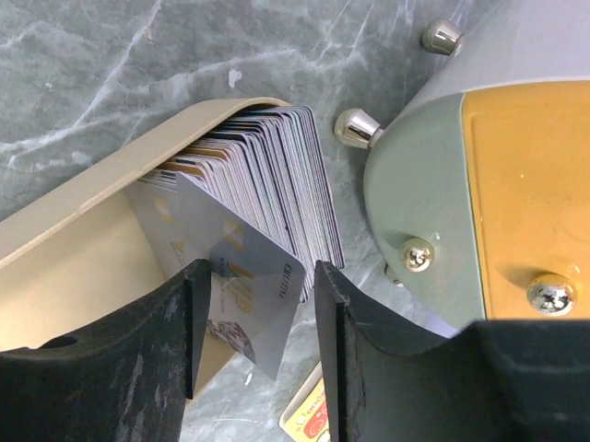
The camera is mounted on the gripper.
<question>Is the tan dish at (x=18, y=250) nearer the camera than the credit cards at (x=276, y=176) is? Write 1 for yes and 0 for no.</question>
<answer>1</answer>
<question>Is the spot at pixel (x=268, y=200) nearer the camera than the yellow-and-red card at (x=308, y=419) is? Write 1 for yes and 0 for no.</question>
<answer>1</answer>
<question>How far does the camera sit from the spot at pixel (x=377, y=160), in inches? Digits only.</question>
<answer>9.5</answer>
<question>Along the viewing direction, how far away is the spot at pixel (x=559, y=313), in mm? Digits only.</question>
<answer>218</answer>
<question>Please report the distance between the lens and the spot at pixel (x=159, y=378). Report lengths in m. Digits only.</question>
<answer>0.088</answer>
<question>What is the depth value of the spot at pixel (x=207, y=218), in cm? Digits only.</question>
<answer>13.7</answer>
